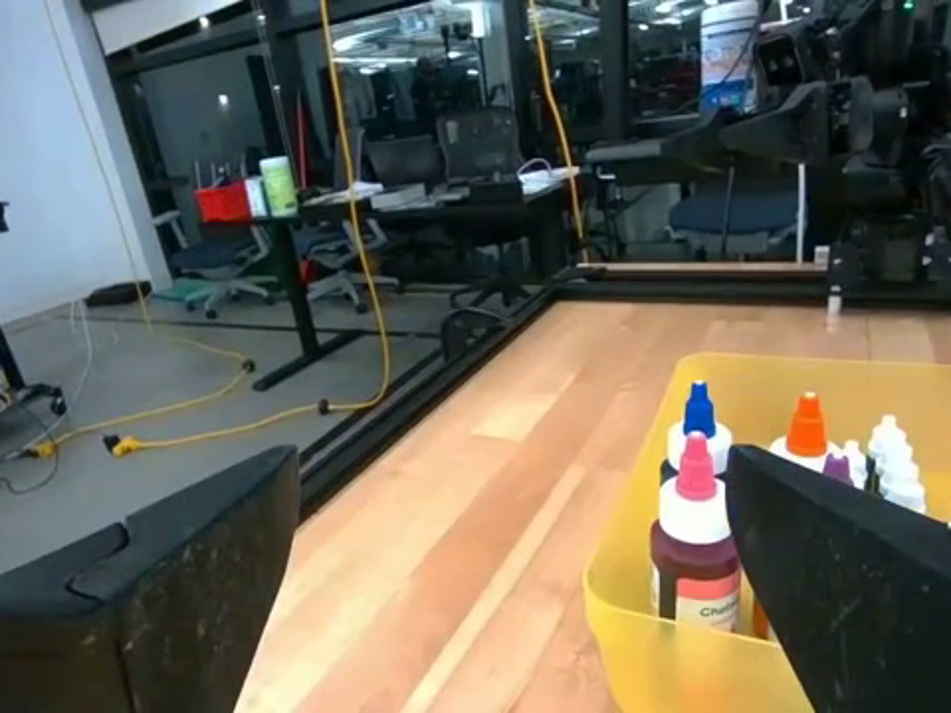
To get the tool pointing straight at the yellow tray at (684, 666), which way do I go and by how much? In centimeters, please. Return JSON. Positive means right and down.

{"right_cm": 7.4, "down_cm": 13.2}

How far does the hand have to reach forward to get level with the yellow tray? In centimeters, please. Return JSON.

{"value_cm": 8.9}

